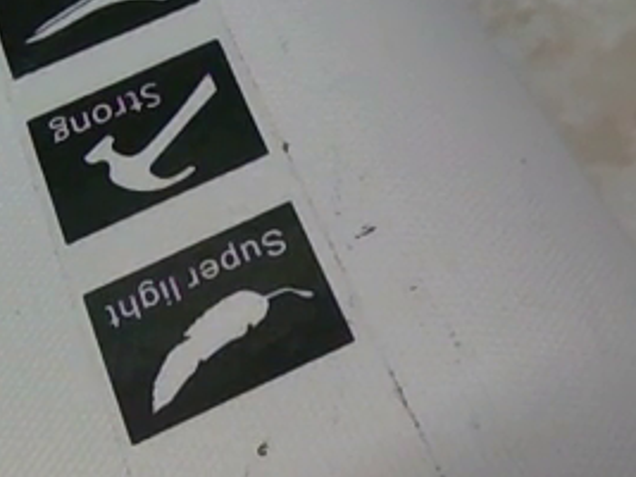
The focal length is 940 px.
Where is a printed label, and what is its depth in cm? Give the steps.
Location: (225, 316)
Edges: (107, 370), (319, 272)
Size in pixels = sqrt((319 - 107)^2 + (370 - 272)^2) = 234 px
True size ≈ 2.6 cm
Depth = focal length * true size / size in pixels = 940 * 2.6 / 234 = 10.4 cm
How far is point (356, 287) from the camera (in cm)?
10.5
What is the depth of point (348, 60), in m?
0.119
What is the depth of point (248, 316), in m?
0.104
